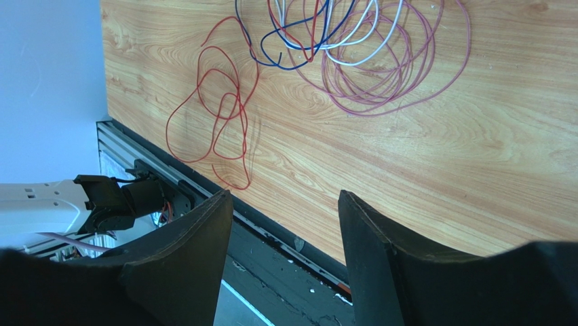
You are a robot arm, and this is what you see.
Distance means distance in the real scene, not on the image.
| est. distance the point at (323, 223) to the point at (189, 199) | 257 millimetres. |
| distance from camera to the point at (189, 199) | 486 millimetres. |
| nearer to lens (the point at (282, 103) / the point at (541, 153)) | The point at (541, 153). |
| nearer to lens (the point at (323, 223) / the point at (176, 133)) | The point at (323, 223). |
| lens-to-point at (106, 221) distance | 440 millimetres. |
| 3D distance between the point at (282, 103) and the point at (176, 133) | 240 millimetres. |
